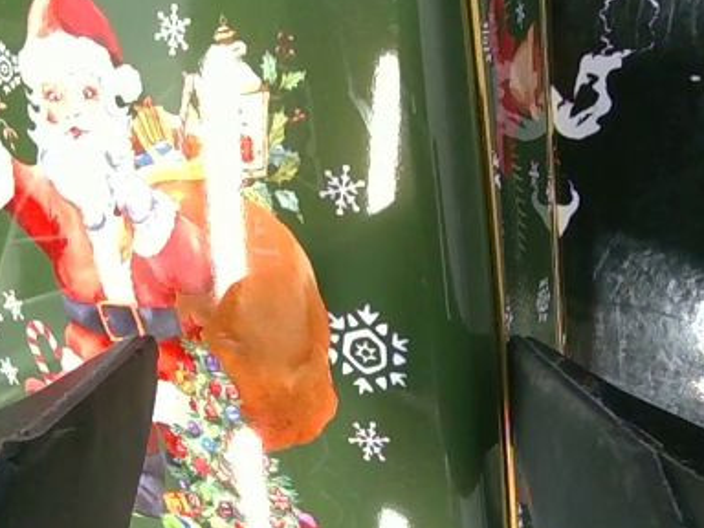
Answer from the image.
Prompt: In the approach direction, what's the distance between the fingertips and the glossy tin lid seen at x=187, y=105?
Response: 3.4 cm or so.

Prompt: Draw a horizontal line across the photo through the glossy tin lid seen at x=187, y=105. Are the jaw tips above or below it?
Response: In the photo, the jaw tips are below the glossy tin lid seen at x=187, y=105.

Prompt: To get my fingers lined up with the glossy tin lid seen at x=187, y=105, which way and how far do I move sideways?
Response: 2.7 cm to the left to line up with the glossy tin lid seen at x=187, y=105.

